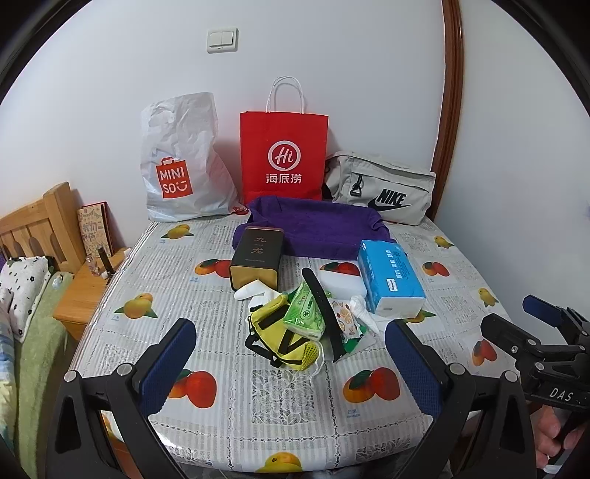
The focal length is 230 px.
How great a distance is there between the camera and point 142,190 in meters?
0.64

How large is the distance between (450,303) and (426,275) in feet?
0.30

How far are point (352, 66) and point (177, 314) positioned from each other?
0.80 meters

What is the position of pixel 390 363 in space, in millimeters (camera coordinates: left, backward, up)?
(-146, -284, -159)

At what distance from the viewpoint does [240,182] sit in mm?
662

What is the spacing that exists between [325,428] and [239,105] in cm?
75.6

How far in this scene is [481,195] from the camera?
548 millimetres

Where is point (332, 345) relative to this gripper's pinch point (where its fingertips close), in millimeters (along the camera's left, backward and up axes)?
(-55, -150, -84)

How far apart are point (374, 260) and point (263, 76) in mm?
590

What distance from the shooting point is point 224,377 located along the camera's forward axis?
0.26 metres

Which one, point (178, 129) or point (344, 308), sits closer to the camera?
point (344, 308)

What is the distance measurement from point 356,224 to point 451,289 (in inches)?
12.08

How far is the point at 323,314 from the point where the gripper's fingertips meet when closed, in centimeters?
16.6

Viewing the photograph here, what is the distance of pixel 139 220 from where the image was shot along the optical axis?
706mm

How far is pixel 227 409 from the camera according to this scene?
0.22 metres

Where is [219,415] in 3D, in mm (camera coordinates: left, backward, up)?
(86, -214, -193)

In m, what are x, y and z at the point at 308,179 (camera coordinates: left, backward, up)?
(-0.046, -0.604, 0.211)

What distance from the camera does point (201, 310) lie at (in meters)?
0.34

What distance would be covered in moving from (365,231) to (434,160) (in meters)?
0.51

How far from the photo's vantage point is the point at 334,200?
67.1 centimetres

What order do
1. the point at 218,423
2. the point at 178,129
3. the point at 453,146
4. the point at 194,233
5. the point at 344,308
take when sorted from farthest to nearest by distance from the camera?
the point at 453,146 > the point at 194,233 > the point at 178,129 > the point at 344,308 > the point at 218,423

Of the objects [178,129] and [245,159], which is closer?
[178,129]

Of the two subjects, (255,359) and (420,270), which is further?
(420,270)

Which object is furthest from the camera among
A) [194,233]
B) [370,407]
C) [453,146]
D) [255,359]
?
[453,146]

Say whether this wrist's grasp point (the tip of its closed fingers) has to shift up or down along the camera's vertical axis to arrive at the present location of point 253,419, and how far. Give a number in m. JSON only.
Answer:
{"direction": "down", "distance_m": 0.160}

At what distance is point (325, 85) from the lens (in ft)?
1.77

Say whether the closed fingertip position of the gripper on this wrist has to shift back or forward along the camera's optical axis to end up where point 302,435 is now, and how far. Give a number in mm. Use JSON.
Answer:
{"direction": "forward", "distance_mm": 72}
